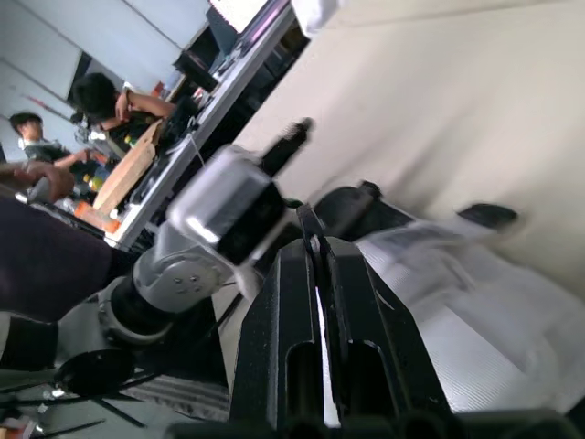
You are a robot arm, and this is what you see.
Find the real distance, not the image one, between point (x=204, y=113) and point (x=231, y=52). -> 15.7 in.
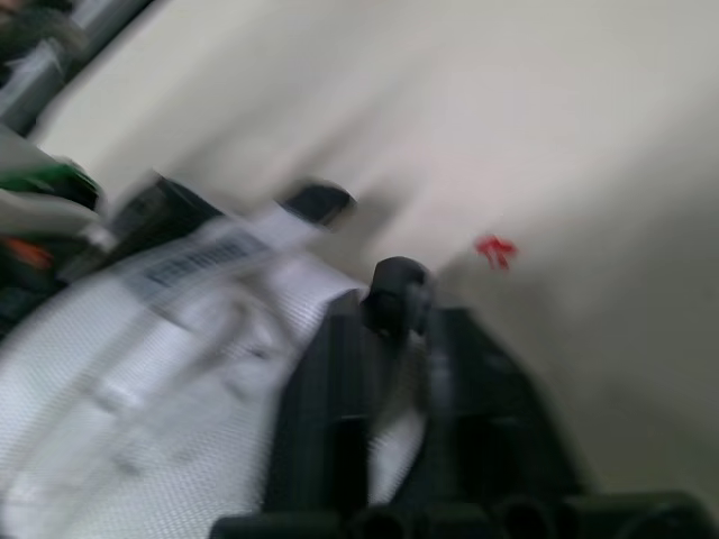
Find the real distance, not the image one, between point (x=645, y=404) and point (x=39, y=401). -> 5.4 in.
